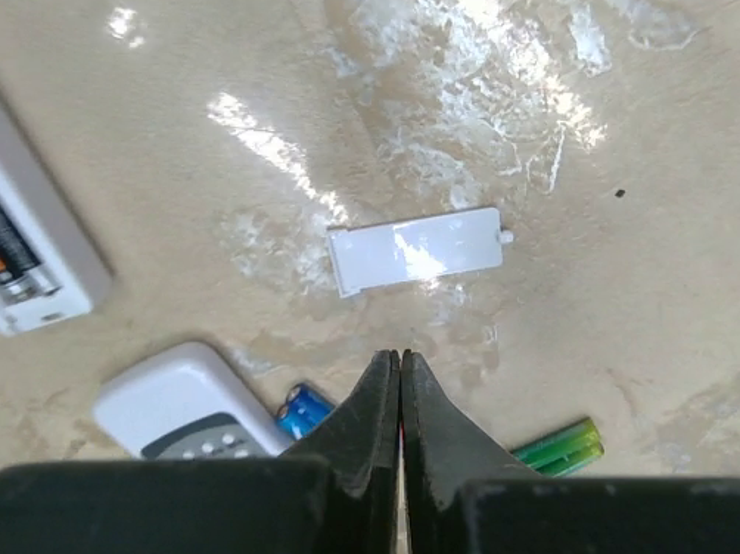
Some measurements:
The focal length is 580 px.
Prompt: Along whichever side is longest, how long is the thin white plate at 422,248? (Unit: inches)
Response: Approx. 2.4 in.

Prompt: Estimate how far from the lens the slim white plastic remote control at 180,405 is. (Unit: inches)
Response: Approx. 8.7 in.

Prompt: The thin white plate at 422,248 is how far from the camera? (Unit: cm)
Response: Approx. 21.2 cm.

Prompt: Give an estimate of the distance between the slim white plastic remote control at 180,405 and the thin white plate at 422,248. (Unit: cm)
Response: Approx. 11.0 cm.

